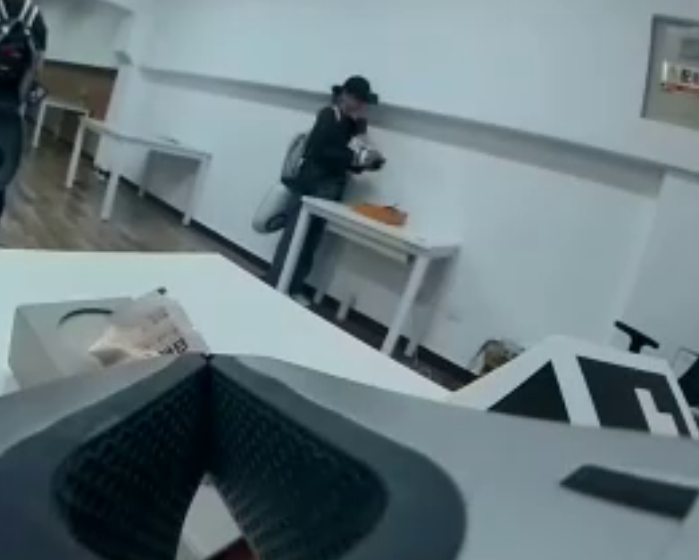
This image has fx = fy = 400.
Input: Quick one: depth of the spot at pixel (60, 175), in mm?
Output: I'd estimate 3298 millimeters.
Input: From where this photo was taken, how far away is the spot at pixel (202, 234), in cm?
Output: 344.4 centimeters.
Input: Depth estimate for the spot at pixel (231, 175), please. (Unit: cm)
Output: It's about 326.9 centimeters away.
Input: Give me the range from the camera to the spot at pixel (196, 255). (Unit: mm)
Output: 743 millimeters from the camera.
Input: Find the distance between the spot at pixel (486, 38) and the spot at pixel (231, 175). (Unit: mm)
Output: Approximately 2200 millimeters.
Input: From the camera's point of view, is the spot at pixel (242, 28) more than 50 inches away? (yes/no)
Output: Yes
